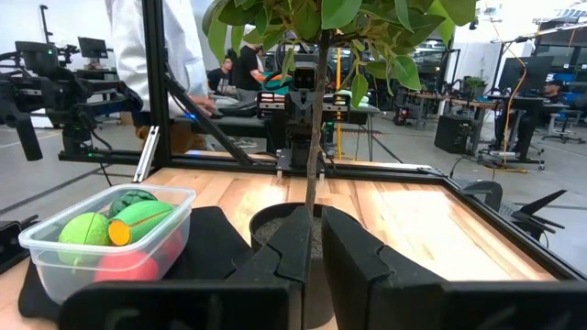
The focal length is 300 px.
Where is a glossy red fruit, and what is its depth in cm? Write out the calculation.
Position in the image: (143, 273)
Edges: (98, 267), (156, 265)
Size in pixels = sqrt((156 - 98)**2 + (267 - 265)**2) = 58 px
Actual size ~ 6.0 cm
Distance = focal length * actual size / size in pixels = 300 * 6.0 / 58 = 31.0 cm
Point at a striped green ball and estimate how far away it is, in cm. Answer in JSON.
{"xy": [138, 195], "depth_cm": 38.5}
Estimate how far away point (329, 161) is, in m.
0.842
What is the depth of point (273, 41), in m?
0.211
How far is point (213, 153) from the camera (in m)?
0.861
